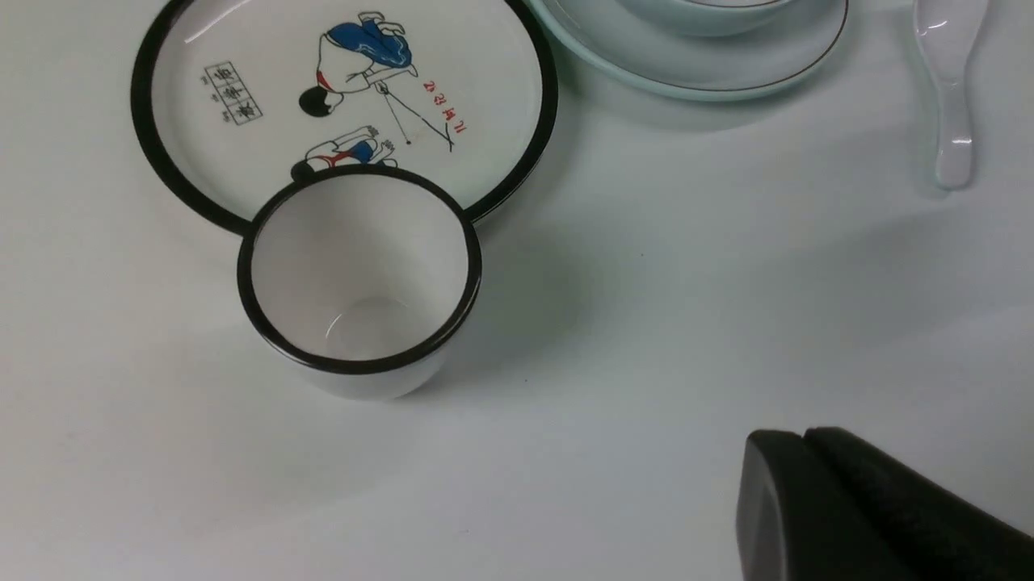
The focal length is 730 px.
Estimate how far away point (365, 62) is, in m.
0.359
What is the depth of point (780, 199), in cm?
35.7
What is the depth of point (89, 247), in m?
0.307
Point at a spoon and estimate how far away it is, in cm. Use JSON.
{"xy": [953, 25], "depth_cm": 42.5}
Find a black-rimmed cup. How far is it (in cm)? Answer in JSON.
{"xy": [360, 251], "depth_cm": 27.7}
